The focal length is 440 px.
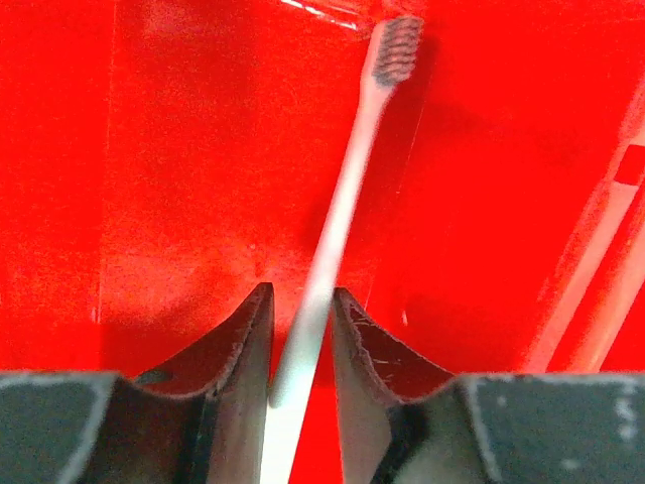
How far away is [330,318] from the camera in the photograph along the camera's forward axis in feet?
0.472

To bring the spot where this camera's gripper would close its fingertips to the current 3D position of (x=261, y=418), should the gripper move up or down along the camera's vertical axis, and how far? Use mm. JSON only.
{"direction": "down", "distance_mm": 27}

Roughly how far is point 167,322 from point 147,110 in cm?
7.4

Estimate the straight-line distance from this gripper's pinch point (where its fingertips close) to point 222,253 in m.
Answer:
0.032

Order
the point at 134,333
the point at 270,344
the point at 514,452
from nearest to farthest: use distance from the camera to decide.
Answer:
the point at 514,452 → the point at 270,344 → the point at 134,333

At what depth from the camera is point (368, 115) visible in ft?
0.434

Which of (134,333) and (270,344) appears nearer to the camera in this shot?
(270,344)

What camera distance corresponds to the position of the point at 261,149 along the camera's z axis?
0.143m

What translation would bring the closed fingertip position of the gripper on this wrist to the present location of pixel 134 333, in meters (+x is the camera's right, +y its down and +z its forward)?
(-0.061, 0.014, 0.005)

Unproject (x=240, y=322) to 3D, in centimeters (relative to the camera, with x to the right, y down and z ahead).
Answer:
(-2.0, 2.0, 10.6)

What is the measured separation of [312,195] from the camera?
15.3cm

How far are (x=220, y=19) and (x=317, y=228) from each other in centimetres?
7.4

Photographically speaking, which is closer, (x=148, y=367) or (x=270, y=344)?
(x=270, y=344)

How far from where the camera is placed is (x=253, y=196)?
0.148m

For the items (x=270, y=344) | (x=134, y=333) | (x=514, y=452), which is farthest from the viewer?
(x=134, y=333)

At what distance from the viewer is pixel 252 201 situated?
0.149m

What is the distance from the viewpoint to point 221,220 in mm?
148

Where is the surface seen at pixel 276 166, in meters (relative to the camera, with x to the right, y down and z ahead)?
(-0.016, -0.025, 0.146)

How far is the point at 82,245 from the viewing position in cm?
13.4

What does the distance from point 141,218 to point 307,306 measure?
0.204 feet

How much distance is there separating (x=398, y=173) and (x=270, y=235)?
0.051 meters

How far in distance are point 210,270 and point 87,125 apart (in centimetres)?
6.1

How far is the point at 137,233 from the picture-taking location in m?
0.143

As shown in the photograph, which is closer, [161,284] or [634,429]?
[634,429]

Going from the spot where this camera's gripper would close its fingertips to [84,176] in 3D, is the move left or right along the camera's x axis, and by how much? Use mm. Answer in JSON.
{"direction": "left", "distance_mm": 65}

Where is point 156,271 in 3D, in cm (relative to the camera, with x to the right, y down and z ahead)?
(-5.8, 1.0, 14.9)

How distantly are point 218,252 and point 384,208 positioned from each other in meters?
0.062
